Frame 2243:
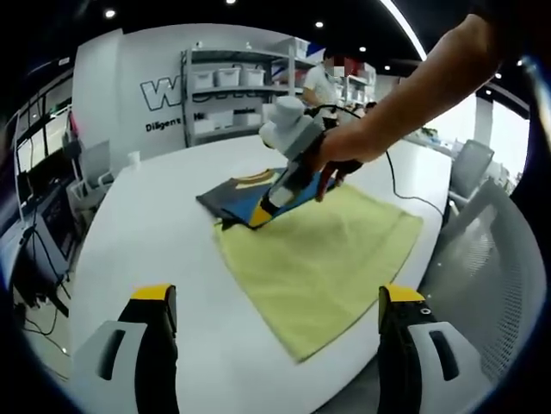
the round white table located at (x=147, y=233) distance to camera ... 28.7 cm
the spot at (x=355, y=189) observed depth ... 42.5 cm
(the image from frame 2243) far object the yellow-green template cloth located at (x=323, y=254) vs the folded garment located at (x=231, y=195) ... The folded garment
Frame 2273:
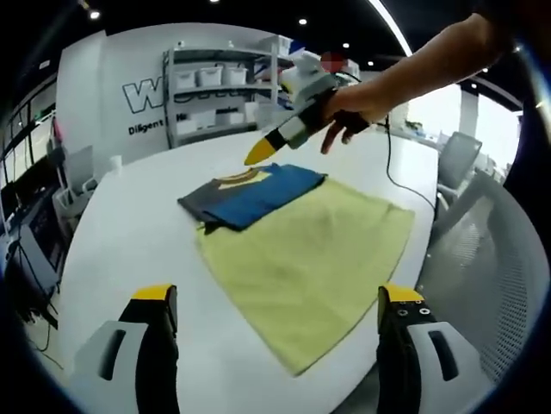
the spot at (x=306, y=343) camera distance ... 13.6 cm
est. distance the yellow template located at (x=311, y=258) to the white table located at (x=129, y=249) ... 30.1 cm
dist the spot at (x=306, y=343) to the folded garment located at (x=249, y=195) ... 29.8 cm
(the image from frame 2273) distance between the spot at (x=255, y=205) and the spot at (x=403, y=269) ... 27.5 cm
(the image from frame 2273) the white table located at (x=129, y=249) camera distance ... 23.0 cm
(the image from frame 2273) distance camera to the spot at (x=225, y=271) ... 21.4 cm
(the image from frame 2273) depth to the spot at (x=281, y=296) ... 18.5 cm
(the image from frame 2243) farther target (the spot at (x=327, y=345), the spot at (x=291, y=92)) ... The spot at (x=291, y=92)
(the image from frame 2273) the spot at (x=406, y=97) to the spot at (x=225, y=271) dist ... 34.6 cm
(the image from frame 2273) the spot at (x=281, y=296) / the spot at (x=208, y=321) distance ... 8.5 cm
